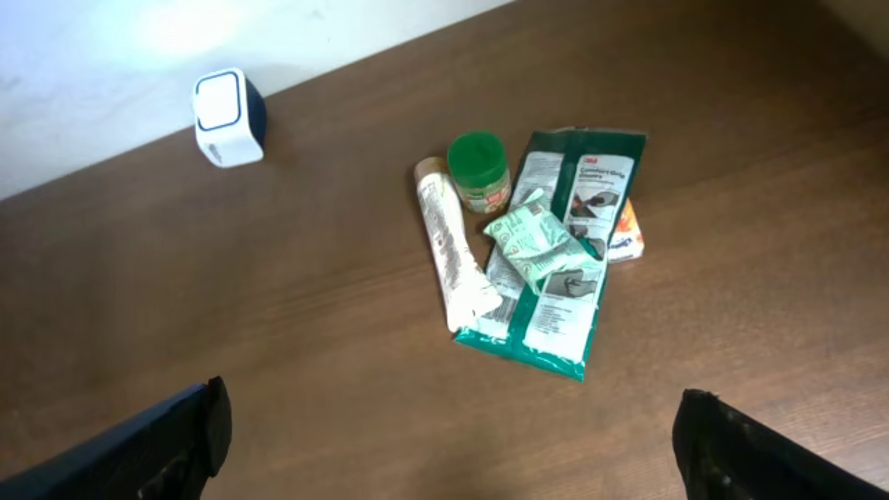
(1) Give the horizontal offset in the image from the fingertips to the tube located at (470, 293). I need it in centimeters. Just the number. Use signs: + is right.
Solution: +2.9
(2) Tell me the along-axis distance from the gripper's tips to the tube. I need it in centimeters. Just the number.
Solution: 35.2
(3) How far is it, along the gripper's heading, from the fingertips to the packet located at (542, 250) (centimeters)? Just the number.
Solution: 37.3
(4) The packet located at (542, 250), relative to the gripper: left side or right side?
Solution: right
